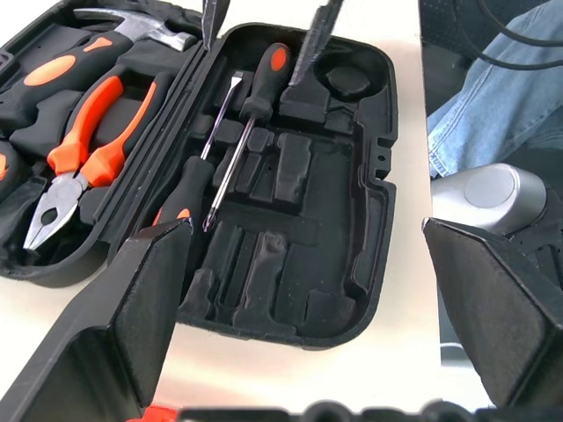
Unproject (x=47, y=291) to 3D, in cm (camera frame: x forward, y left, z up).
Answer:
(18.7, 12.7, -4.4)

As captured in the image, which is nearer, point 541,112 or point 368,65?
point 368,65

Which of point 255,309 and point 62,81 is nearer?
point 255,309

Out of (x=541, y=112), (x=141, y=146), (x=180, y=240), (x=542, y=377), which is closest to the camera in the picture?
(x=542, y=377)

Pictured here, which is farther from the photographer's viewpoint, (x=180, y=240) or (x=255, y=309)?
(x=255, y=309)

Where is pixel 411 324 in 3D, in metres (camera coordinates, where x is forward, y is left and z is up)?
(0.193, -0.073, -0.063)

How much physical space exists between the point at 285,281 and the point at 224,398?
6.5 cm

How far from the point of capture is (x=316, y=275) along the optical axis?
0.196 metres

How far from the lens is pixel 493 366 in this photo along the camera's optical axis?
71 millimetres

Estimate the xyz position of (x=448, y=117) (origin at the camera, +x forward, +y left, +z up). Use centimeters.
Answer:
(77.8, -37.7, 21.3)

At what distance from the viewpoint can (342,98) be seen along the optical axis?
26.6 centimetres

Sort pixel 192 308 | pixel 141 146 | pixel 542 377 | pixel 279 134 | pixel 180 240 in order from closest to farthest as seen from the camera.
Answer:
pixel 542 377, pixel 180 240, pixel 192 308, pixel 141 146, pixel 279 134

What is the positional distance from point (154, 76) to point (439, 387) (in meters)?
0.272

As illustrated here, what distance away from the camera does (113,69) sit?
251 mm

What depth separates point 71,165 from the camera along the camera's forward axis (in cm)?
20.3

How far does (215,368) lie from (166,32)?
0.843 feet

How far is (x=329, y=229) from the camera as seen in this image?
0.697 ft

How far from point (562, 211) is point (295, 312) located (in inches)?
12.70

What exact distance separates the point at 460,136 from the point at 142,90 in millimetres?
690

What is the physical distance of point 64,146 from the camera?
20.6 cm

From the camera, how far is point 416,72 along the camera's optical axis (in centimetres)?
31.3

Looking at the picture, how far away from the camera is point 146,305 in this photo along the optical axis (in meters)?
0.069

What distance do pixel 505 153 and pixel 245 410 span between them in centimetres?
85.2
